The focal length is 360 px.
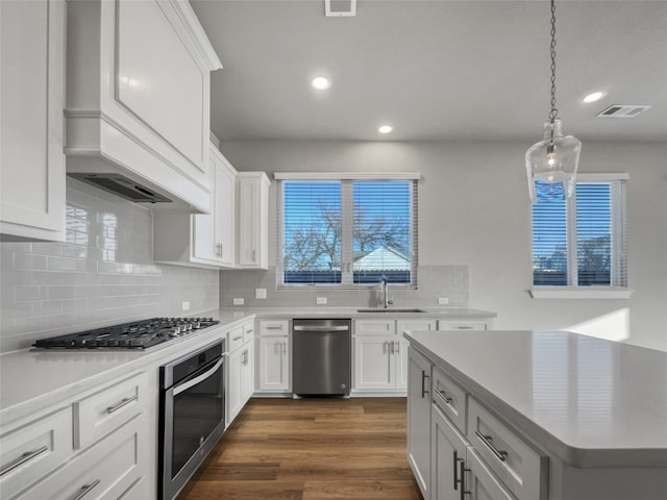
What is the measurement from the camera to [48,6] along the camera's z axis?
1.20m

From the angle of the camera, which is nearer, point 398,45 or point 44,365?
point 44,365

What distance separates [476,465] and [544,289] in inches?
145

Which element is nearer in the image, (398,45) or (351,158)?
(398,45)

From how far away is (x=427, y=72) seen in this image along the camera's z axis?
9.12ft

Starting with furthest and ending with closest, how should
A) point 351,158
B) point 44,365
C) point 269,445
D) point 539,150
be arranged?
point 351,158
point 269,445
point 539,150
point 44,365

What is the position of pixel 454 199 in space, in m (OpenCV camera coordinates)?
(1.43, -0.59, 4.23)

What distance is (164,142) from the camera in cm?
175

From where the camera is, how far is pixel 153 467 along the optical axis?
1591 mm

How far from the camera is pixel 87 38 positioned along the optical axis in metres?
1.29

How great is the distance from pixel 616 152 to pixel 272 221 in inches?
164

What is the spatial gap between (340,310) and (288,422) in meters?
1.26

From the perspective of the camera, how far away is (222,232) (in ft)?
10.7

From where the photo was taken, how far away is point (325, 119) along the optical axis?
11.9 feet

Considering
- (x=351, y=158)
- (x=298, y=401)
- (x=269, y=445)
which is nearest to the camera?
(x=269, y=445)

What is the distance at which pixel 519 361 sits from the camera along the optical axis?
1.32 m

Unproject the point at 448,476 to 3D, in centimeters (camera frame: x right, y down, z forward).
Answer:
(44, 88, 139)

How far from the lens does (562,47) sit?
247cm

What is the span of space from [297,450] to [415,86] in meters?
2.95

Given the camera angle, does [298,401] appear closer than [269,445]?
No

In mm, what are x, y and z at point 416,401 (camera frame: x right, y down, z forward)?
(447, 819, 1943)

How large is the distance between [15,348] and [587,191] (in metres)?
5.36

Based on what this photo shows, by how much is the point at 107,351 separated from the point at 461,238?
3700mm
